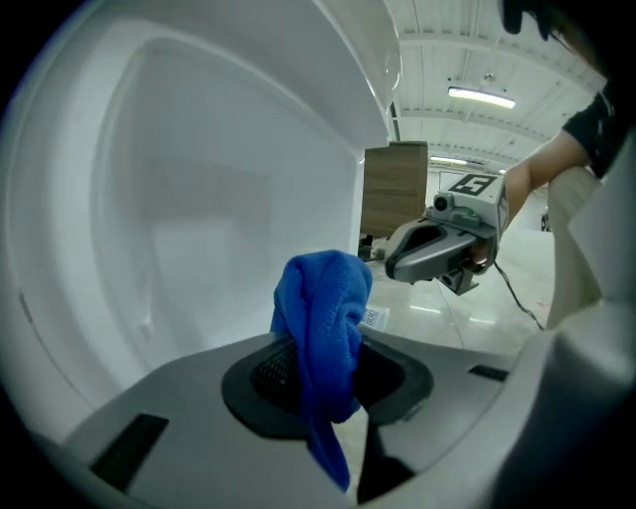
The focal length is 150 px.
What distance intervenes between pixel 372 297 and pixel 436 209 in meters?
0.432

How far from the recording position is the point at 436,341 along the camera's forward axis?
0.301 meters

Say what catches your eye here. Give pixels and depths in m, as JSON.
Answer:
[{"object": "cloth", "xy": [323, 319], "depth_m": 0.077}]

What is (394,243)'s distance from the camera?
164 mm

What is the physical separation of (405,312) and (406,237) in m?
0.388

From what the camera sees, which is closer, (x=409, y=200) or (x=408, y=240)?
(x=408, y=240)

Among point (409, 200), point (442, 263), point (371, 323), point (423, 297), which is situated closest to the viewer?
point (442, 263)

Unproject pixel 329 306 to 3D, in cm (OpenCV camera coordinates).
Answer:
(0.5, 2.9, 7.9)

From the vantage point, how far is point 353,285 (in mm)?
86

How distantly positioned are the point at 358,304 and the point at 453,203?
0.608 ft

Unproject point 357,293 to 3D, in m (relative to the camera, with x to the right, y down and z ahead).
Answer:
(0.023, 0.025, 0.088)

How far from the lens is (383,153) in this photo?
70.7 centimetres

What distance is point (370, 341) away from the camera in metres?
0.073

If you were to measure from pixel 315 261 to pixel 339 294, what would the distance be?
24mm

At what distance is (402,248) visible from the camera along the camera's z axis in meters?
0.153

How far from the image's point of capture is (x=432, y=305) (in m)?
0.464

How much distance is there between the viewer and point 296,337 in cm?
7.5

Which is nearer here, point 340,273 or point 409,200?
point 340,273
